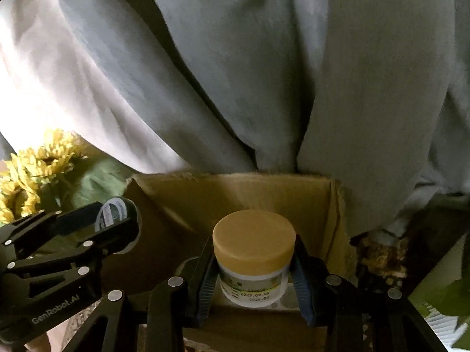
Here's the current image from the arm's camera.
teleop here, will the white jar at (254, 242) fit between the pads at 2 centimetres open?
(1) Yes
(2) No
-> 2
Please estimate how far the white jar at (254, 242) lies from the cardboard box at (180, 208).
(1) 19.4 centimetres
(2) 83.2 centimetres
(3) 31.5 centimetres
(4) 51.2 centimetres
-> 1
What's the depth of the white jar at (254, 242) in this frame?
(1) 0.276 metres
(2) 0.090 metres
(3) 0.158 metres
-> 2
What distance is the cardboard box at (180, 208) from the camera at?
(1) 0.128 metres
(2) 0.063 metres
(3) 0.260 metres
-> 3
